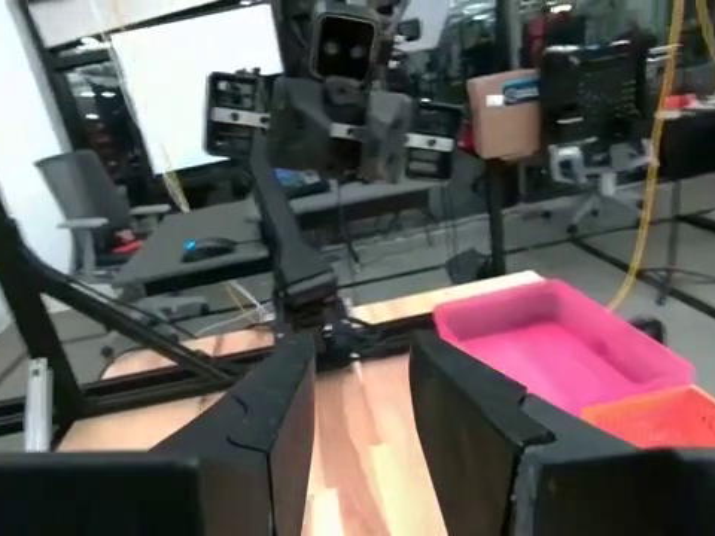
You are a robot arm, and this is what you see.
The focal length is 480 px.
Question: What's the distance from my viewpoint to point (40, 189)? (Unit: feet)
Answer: 9.8

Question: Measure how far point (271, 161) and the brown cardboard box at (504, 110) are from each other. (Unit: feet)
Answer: 7.1

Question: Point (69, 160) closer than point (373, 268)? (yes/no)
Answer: Yes

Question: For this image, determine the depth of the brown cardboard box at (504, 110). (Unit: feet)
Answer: 7.4

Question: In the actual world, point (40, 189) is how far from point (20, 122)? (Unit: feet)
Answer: 1.4

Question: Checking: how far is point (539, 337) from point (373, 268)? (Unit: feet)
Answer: 8.6

